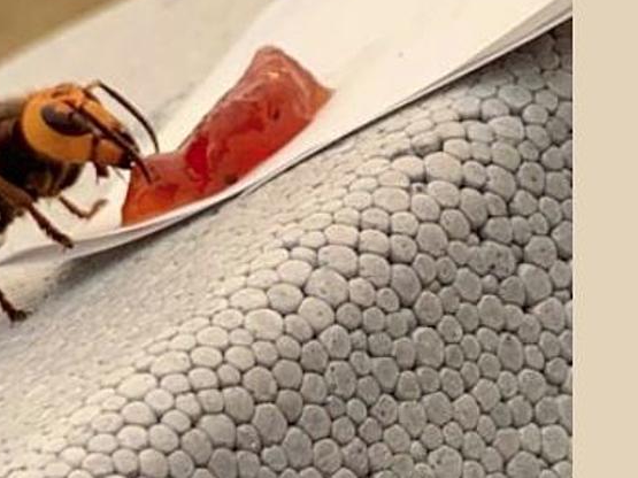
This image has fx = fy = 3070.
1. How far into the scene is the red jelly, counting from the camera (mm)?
273
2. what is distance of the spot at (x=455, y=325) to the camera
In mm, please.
253
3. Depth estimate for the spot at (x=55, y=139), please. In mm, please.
282
